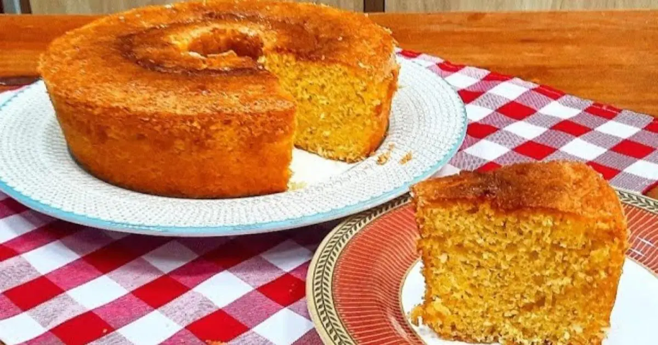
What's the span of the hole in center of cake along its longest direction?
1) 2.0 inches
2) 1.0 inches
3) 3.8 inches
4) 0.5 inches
1
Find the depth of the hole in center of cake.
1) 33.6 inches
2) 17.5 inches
1
